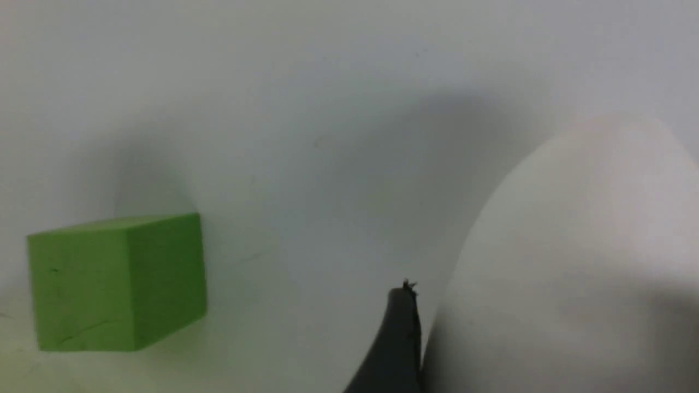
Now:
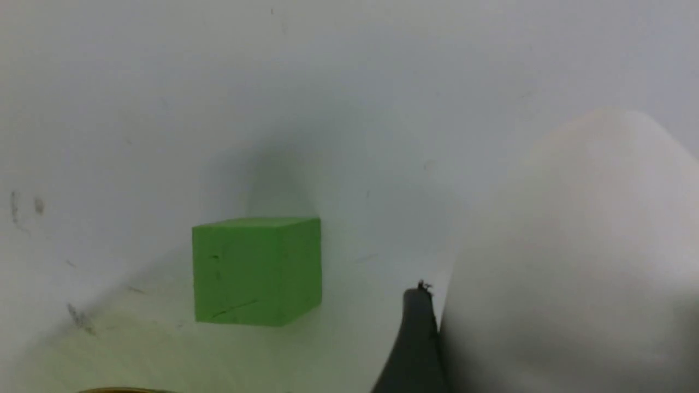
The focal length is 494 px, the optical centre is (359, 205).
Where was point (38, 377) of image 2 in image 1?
out of view
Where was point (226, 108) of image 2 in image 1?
[76, 88]
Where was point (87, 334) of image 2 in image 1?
out of view
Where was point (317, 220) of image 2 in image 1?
[194, 216]
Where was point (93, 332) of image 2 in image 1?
out of view
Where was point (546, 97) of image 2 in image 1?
[442, 54]
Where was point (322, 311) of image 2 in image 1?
[209, 322]
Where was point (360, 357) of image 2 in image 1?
[256, 372]
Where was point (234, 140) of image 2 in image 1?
[89, 126]
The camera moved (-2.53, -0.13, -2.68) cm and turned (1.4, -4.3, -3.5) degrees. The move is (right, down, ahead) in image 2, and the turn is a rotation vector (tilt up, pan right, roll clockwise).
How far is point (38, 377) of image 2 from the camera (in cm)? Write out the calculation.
Same point in image 1: out of view, so can't triangulate
Depth ≈ 22.4 cm
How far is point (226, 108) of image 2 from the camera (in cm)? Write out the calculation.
Same point in image 1: (76, 88)
Lens distortion: small
Corrected for the turn = (76, 88) rotated by (-1.4, 4.3, 3.5) degrees = (132, 90)
Parallax in x = 132 - 226 = -94 px
Pixels from centre = 132 - 359 = -227 px
Depth = (focal length · move right - pixels from centre · move ahead) / parallax = (494 · (-2.53) - (-227) · (-2.68)) / (-94) = (-1249.82 - 608.36) / (-94) = -1858.18 / (-94) = 19.8 cm
